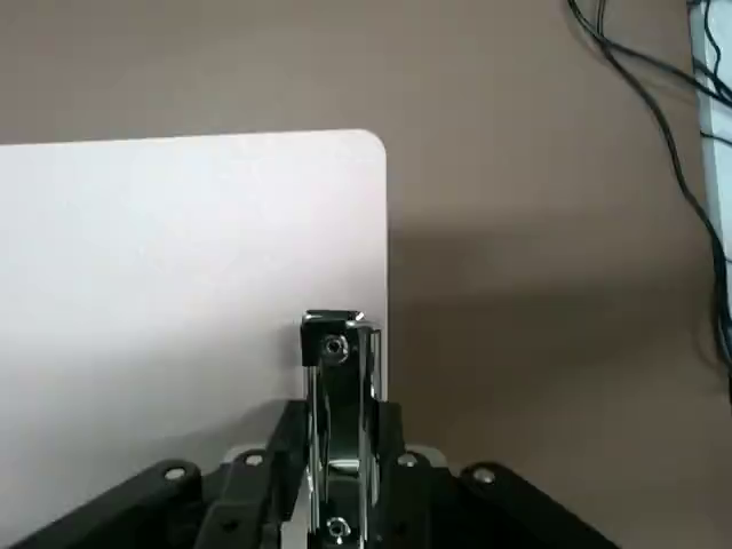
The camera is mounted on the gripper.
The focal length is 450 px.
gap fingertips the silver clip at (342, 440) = 0.013 m.
